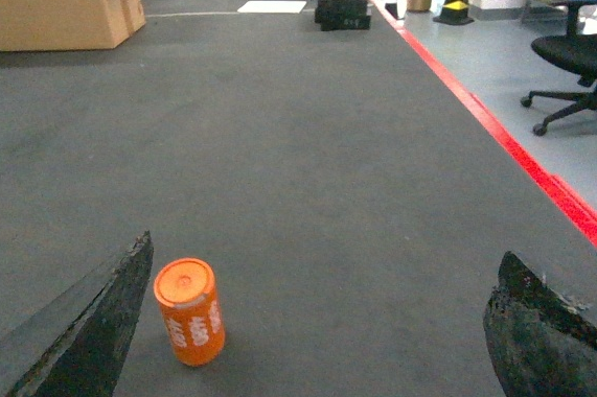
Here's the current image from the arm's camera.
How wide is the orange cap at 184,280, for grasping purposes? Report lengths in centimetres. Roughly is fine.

About 4 centimetres

